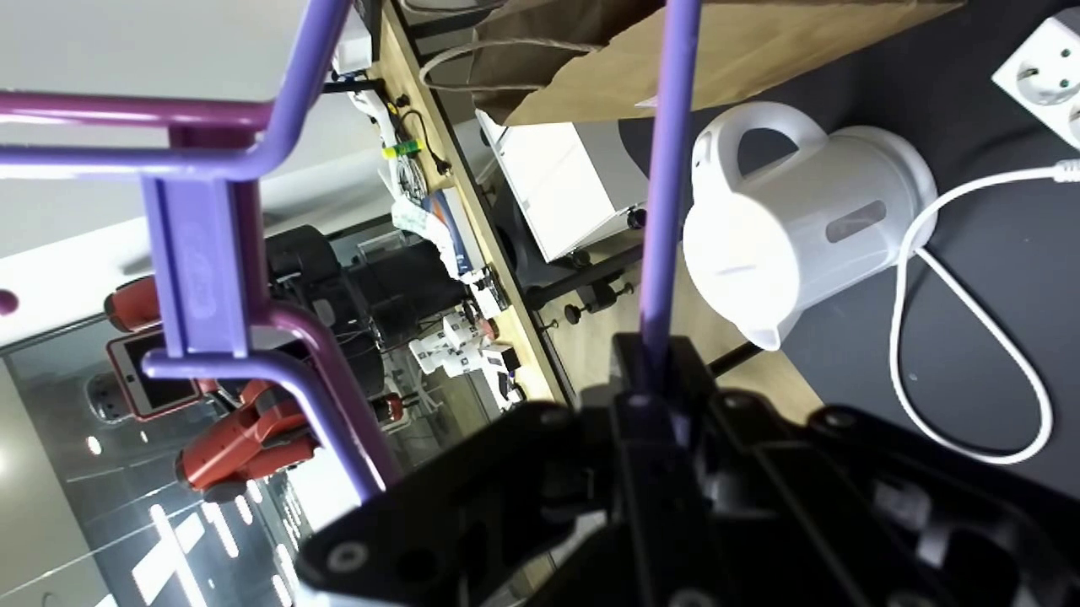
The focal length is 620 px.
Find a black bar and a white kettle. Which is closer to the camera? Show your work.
Black bar: at (617, 262), depth ≈ 197.5 cm
White kettle: at (793, 230), depth ≈ 46.3 cm
Compare the depths: 46.3 < 197.5
Closer: white kettle
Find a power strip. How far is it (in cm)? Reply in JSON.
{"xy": [1036, 77], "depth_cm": 41.5}
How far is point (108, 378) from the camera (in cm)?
188.5
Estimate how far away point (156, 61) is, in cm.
179.0
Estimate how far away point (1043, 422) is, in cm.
52.1
